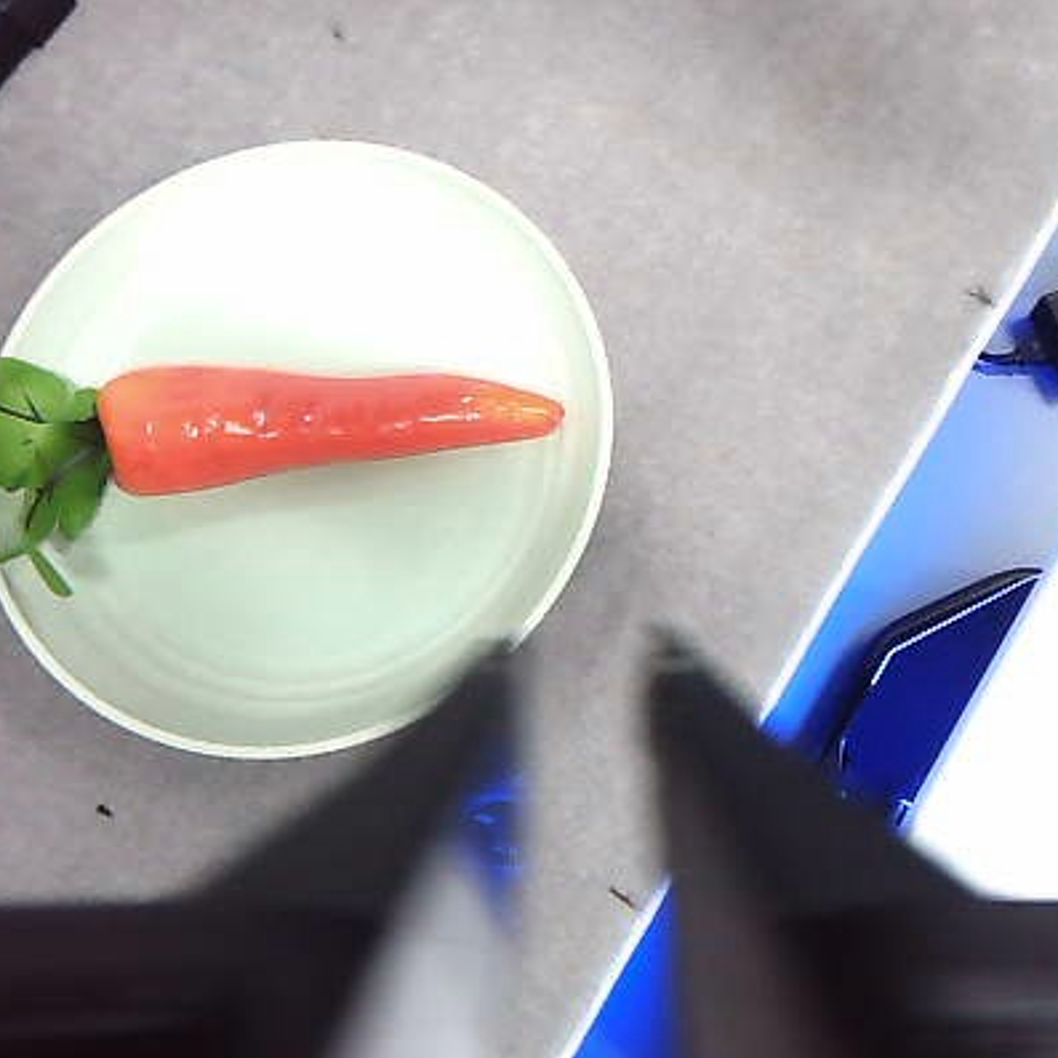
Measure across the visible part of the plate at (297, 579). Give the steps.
Actual size ≈ 19.5 cm
Edge pixels: (285, 756), (323, 142)
Size in the image = √((323 − 285)² + (756 − 142)²) = 615 px
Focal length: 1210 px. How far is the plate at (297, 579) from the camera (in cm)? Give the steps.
Depth = focal length × actual size ÷ size in the image = 1210 × 19.5 ÷ 615 = 38.4 cm
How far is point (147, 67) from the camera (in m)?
0.452
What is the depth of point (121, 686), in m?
0.362
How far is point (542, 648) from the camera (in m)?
0.374
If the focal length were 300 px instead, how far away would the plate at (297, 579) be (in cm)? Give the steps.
Depth = focal length × actual size ÷ size in the image = 300 × 19.5 ÷ 615 = 9.5 cm
